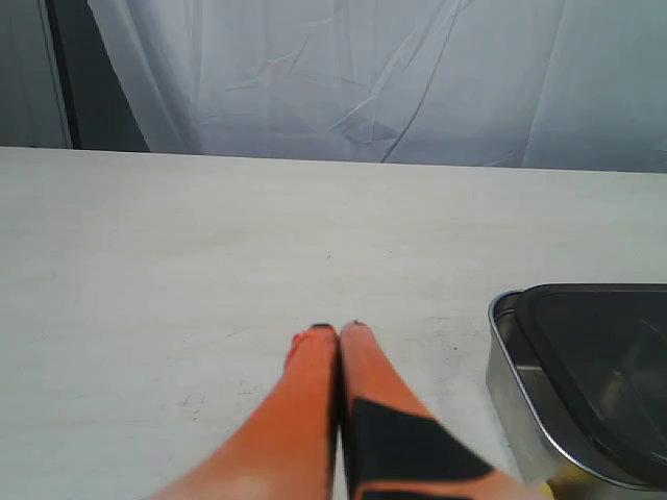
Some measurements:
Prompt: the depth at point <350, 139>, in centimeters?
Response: 78.2

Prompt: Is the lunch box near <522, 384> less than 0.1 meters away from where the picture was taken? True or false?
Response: False.

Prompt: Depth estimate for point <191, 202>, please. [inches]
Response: 22.4

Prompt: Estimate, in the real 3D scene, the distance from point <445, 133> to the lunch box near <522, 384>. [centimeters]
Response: 55.5

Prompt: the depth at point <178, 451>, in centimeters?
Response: 30.8

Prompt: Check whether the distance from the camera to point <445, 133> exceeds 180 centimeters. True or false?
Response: False.

